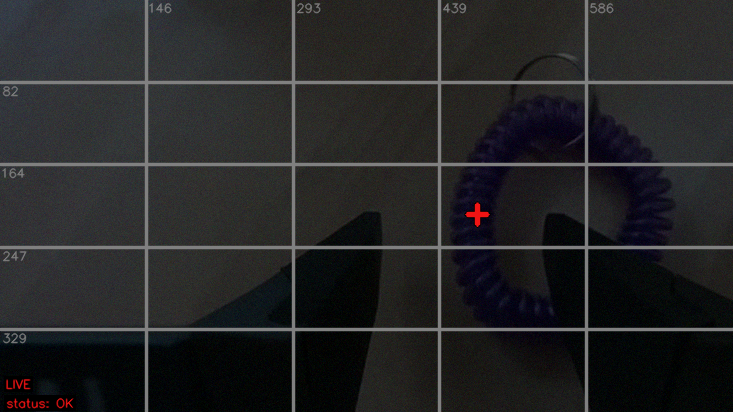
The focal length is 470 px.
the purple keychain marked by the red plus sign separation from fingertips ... 9 mm
